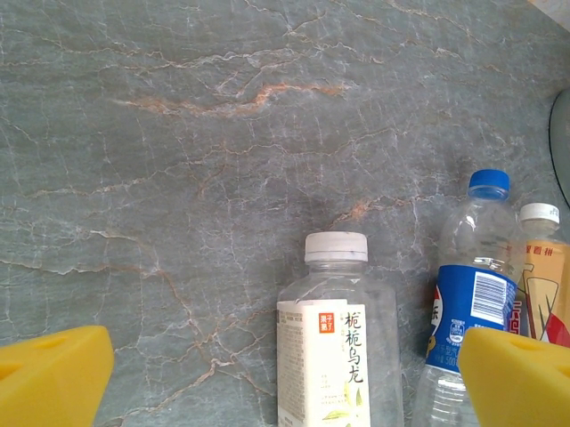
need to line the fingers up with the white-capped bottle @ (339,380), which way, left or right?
Right.
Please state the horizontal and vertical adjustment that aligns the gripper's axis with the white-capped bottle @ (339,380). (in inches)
1.2 inches right, 3.6 inches down.
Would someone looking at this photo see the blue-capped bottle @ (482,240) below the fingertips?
No.
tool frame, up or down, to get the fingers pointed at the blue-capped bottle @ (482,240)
Down.
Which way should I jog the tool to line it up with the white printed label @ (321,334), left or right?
Right.
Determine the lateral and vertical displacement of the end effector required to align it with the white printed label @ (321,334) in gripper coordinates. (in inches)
0.8 inches right, 2.8 inches down.
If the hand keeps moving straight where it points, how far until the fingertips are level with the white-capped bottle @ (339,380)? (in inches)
2.4 inches.
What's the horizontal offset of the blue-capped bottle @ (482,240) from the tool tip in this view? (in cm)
15.1 centimetres right.
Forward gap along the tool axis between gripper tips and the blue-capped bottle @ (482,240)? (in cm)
16.4 centimetres.
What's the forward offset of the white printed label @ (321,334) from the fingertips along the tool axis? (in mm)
74 millimetres.
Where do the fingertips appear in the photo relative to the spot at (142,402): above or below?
Above.
